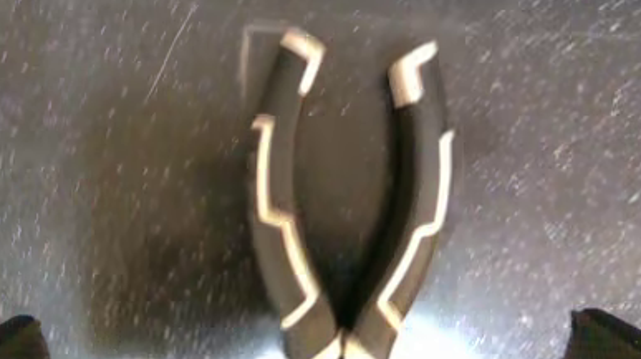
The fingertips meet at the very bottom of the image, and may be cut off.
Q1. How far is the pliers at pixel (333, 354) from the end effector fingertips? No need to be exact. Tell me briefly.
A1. 5 cm from the fingertips.

